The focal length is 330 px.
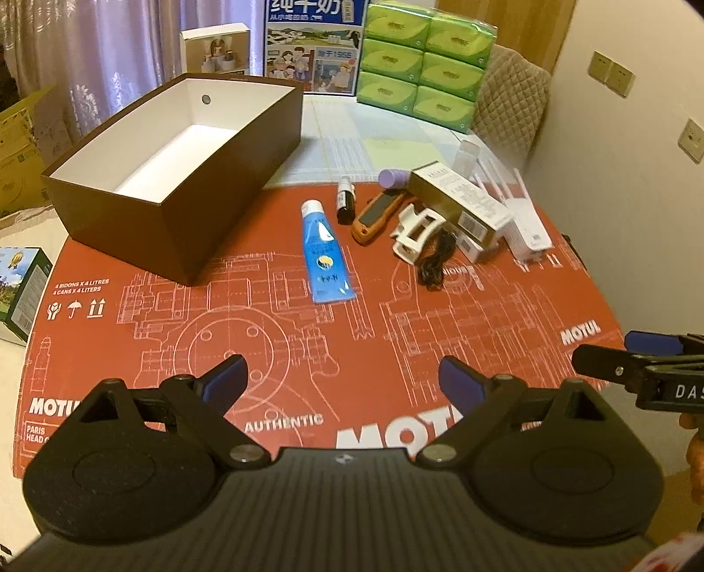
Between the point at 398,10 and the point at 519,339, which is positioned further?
the point at 398,10

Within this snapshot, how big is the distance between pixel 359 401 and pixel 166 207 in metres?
0.242

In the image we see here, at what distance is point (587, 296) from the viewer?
39.1 cm

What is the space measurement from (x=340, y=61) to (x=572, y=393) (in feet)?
2.522

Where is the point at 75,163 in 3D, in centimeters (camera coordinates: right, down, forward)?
(-37.1, -15.8, 31.7)

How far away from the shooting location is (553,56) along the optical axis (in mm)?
735

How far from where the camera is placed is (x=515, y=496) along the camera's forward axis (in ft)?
0.141

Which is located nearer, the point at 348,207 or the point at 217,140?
the point at 348,207

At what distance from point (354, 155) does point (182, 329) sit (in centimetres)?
39.2

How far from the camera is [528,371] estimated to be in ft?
1.019

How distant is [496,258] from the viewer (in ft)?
1.364

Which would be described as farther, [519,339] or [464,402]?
[519,339]

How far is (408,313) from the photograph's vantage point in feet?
1.134

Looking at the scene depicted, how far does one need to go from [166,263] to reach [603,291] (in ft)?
3.632

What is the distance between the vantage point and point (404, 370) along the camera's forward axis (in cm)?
30.2

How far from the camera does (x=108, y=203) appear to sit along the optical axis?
259 mm

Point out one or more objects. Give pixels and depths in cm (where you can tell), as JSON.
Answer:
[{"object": "black cable", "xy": [436, 264]}, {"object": "white router", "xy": [526, 229], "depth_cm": 40.3}, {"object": "blue tube", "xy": [326, 255], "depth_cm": 37.2}, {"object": "open brown box", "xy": [123, 229], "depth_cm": 28.5}, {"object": "small black bottle", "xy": [346, 200], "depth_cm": 41.9}, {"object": "printed carton", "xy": [458, 200], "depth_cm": 38.5}]

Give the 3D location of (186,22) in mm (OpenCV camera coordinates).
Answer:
(-708, -1151, 1008)
